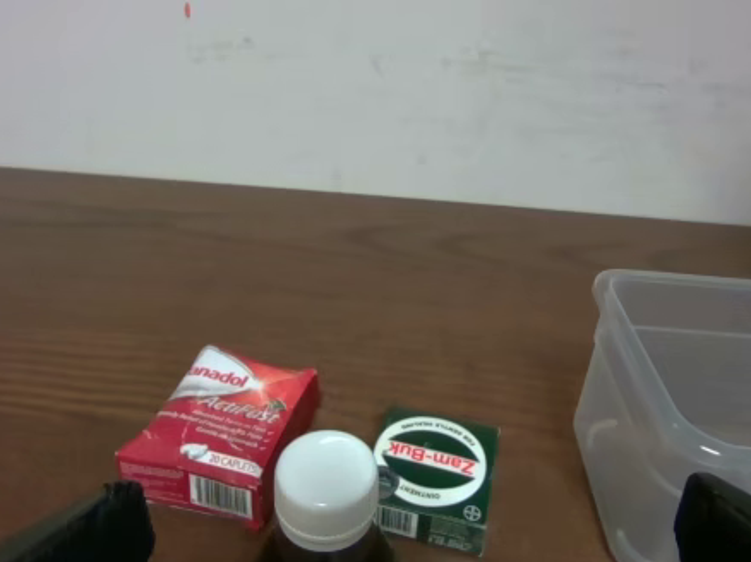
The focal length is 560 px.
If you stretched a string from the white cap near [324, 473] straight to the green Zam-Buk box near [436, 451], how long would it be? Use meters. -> Around 0.129 m, point to point.
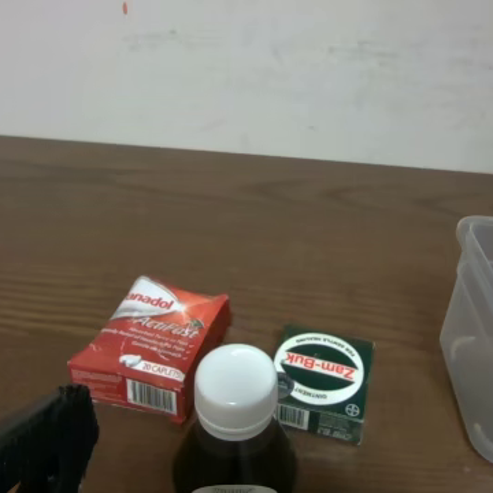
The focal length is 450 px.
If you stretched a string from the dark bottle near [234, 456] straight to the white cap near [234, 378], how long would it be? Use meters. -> Around 0.031 m, point to point.
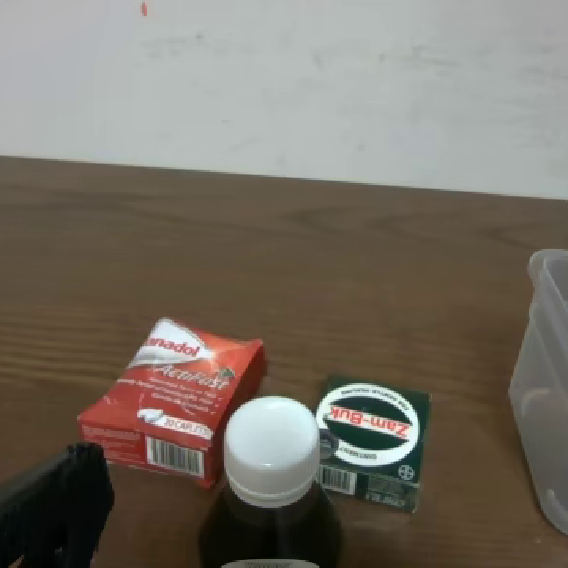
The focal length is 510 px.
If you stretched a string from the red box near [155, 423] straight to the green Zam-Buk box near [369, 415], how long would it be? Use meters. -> Around 0.111 m, point to point.
